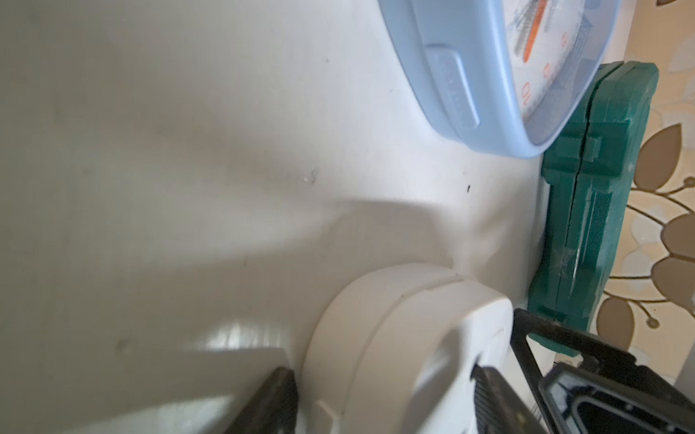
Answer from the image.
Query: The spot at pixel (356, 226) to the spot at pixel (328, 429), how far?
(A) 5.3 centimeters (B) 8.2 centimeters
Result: (A)
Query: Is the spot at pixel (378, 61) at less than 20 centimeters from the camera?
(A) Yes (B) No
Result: (A)
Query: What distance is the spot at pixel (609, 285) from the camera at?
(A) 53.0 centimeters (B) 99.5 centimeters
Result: (A)
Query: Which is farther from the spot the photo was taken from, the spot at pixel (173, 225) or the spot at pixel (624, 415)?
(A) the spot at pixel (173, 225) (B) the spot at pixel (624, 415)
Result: (B)
